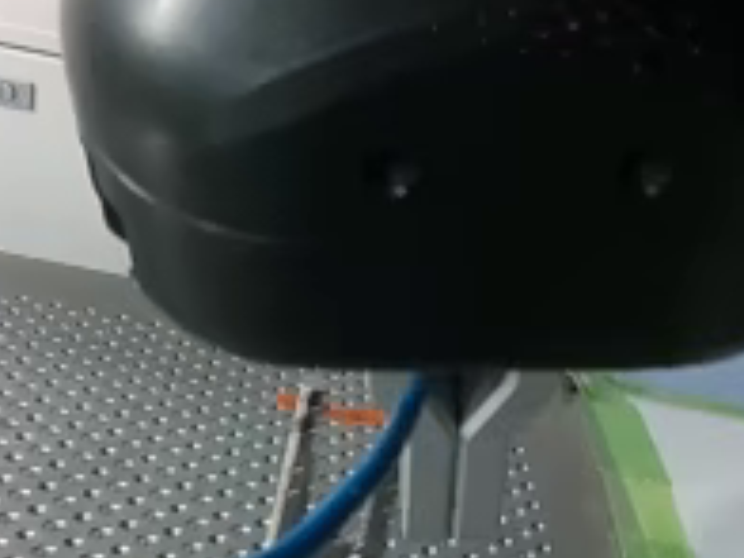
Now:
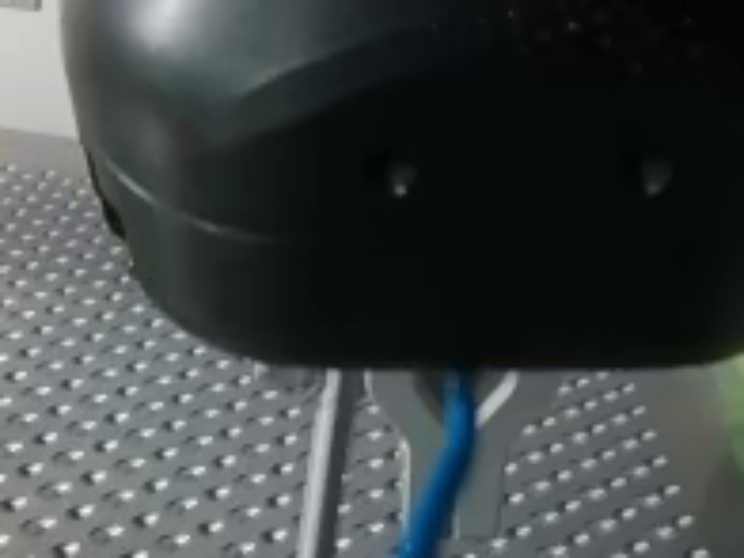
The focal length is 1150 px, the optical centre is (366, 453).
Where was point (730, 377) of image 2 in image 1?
[626, 517]
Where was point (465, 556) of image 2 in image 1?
out of view
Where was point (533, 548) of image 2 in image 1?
out of view
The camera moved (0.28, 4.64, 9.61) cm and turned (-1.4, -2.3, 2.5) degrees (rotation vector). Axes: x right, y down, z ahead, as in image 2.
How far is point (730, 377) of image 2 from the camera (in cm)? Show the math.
In image 1: (626, 517)
Lens distortion: small
Without the rotation = (626, 517) rotated by (1.4, 2.3, -2.5) degrees = (677, 477)
Disparity in y = 477 - 377 = 100 px
Pixels from centre = 477 - 453 = 24 px
Depth = (focal length * move down - pixels from centre * move ahead) / disparity = (1150 * 4.64 - 24 * 9.61) / 100 = (5336 - 230.64) / 100 = 5105.36 / 100 = 51.1 cm
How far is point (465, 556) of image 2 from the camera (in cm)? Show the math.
In image 1: out of view, so can't triangulate
Depth ~ 36.4 cm
